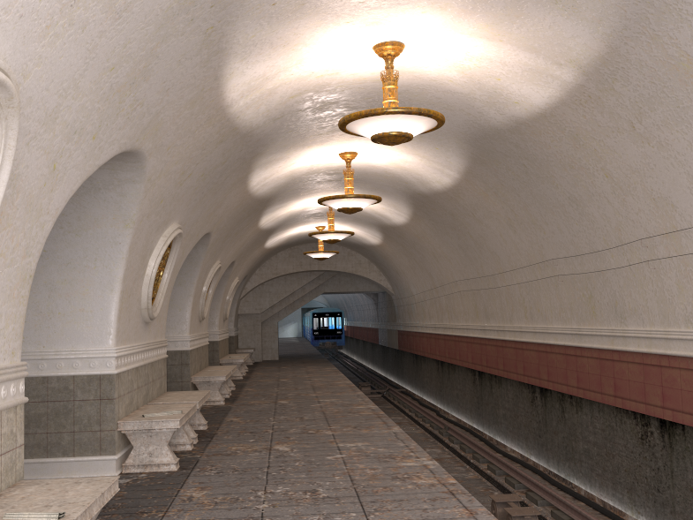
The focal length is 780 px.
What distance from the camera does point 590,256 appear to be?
964 centimetres

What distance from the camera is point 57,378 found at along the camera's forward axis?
24.9ft

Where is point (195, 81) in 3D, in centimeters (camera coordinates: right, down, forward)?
(-120, -142, 623)

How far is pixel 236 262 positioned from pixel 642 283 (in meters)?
11.9

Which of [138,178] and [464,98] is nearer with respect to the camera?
[138,178]

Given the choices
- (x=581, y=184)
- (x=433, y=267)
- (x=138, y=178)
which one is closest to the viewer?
(x=138, y=178)

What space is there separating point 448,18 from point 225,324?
1619 cm

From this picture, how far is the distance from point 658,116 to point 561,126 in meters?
1.55

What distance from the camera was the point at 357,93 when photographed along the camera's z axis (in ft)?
29.3

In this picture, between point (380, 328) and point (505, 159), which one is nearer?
point (505, 159)

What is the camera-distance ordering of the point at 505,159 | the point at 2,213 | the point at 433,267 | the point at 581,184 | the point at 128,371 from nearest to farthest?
the point at 2,213, the point at 128,371, the point at 581,184, the point at 505,159, the point at 433,267

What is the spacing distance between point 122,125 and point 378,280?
21243mm

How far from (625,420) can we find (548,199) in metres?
2.84

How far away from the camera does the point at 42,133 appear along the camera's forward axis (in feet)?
14.4

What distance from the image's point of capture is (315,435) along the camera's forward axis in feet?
32.0

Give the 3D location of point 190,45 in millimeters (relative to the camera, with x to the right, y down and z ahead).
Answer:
(-1106, -1519, 5521)

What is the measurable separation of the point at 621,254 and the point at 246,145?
14.8 ft

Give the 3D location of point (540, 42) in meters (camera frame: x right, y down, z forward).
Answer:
(1.68, -1.88, 6.76)

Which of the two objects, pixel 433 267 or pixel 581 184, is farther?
pixel 433 267

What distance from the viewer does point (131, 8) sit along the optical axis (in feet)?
14.4

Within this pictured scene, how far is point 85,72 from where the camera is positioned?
14.7ft

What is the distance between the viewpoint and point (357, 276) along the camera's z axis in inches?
1080

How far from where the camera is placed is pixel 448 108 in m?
9.21
